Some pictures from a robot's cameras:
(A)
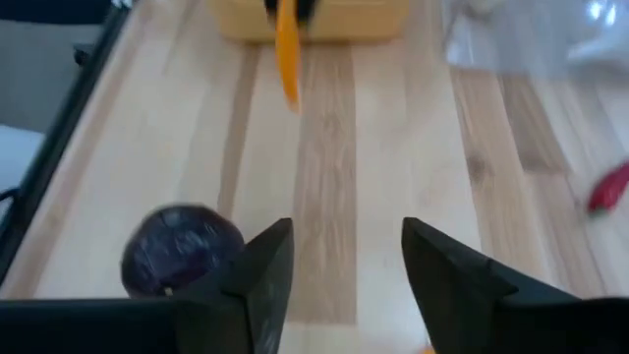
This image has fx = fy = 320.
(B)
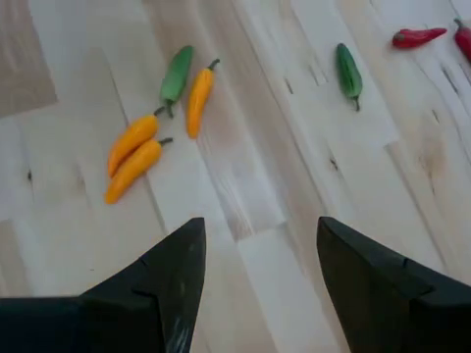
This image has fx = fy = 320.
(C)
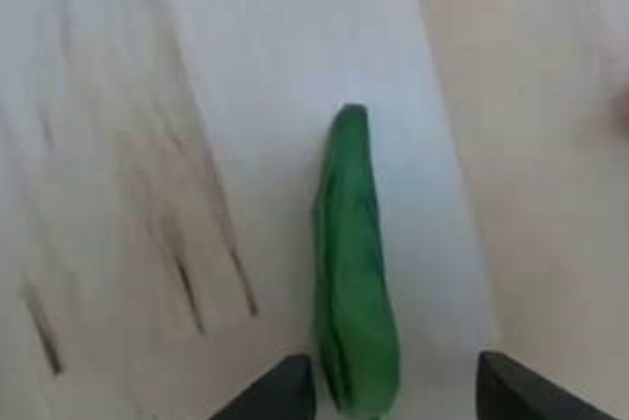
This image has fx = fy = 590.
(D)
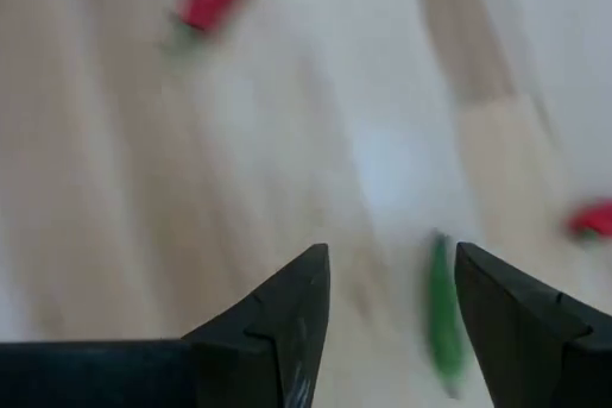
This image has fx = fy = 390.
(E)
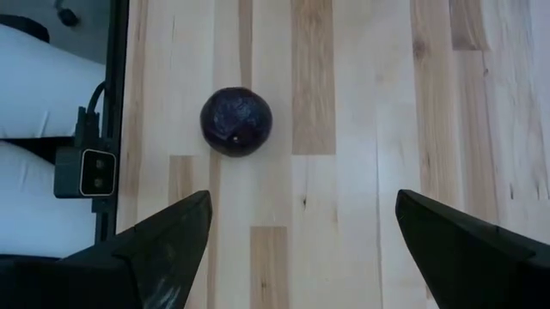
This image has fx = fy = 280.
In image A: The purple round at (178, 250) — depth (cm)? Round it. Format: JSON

{"answer_cm": 16}

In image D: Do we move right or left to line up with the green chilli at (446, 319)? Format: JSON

{"answer": "right"}

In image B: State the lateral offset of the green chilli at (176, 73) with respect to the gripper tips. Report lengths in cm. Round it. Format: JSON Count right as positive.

{"right_cm": -5}

